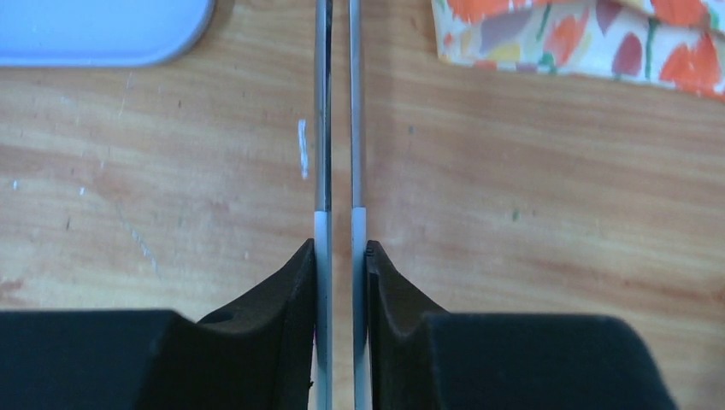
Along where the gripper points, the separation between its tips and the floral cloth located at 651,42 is 7.9 centimeters.
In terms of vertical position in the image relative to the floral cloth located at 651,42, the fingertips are further down.
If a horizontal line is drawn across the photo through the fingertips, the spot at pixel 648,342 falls below it.
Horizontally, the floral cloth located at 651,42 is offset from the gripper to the right.
